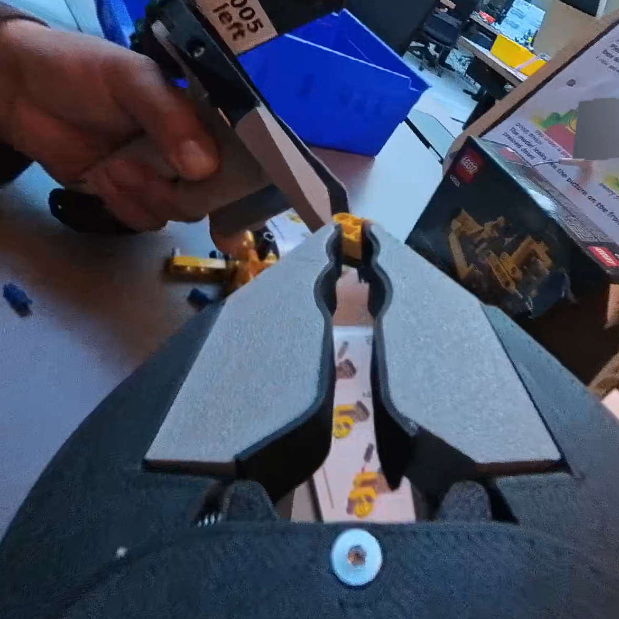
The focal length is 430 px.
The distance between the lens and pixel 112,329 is 22 centimeters.
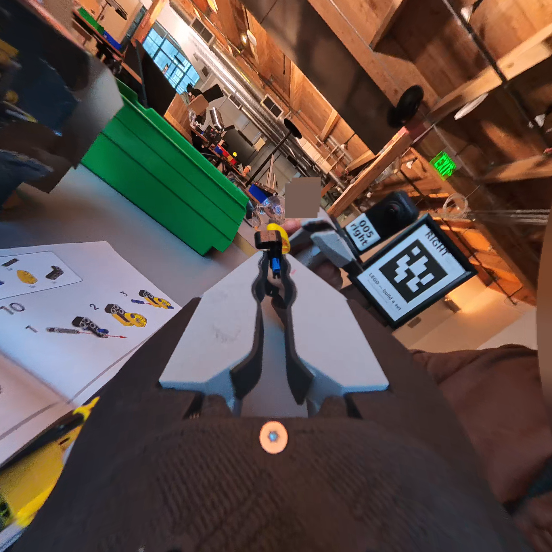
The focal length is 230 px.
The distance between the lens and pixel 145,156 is 30 centimeters.
